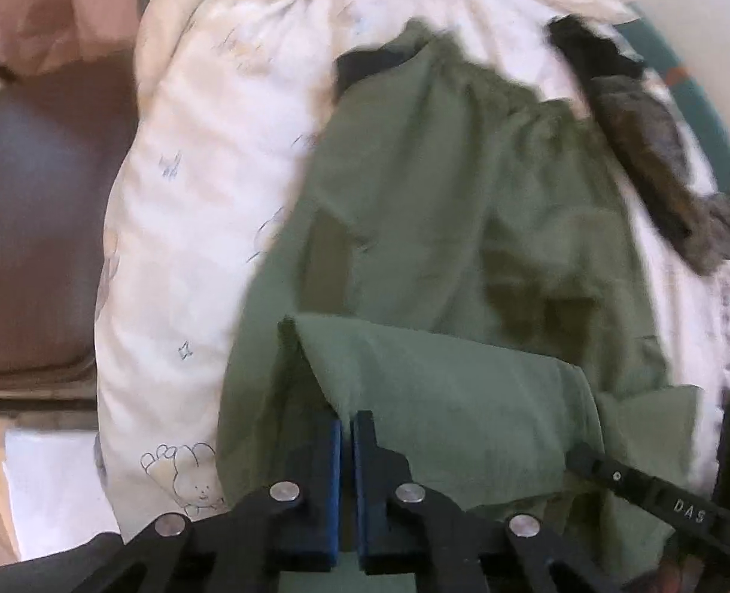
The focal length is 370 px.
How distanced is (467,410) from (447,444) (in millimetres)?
18

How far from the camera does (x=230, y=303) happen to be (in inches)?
8.03

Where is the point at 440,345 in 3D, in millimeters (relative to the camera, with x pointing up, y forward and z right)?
(-23, 175, 36)

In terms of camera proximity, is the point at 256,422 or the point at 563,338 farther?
the point at 563,338

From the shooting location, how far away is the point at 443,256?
0.841 feet

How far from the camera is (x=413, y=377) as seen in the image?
0.504 ft

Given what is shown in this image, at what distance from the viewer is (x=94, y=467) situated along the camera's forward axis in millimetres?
380

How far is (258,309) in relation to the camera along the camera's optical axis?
0.20 meters

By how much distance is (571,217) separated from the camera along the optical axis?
333 millimetres

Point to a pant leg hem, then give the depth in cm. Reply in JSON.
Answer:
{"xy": [432, 397], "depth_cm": 15.5}

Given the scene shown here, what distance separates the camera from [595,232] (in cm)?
33.9

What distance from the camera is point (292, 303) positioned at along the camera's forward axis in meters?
0.21

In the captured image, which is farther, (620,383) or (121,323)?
(620,383)

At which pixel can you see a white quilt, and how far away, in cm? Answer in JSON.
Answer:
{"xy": [198, 194], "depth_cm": 21.3}

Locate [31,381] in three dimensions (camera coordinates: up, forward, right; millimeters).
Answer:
(-60, 194, -261)

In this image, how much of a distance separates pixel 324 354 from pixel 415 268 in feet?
0.42

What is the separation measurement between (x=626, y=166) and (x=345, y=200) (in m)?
0.49

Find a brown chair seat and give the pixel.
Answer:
(1, 230)

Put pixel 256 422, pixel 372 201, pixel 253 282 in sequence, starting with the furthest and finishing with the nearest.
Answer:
pixel 372 201 → pixel 253 282 → pixel 256 422

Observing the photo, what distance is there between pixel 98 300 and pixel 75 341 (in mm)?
55
